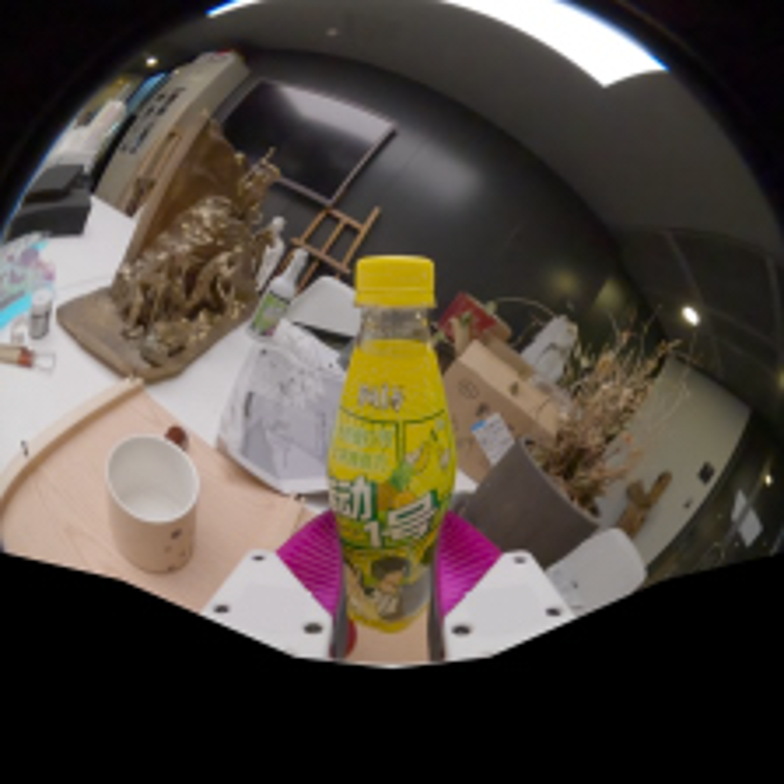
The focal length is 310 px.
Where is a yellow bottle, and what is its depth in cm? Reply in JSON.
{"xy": [393, 446], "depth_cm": 10.6}
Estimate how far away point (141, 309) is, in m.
0.324
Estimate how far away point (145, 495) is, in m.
0.199
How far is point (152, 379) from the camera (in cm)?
33.2
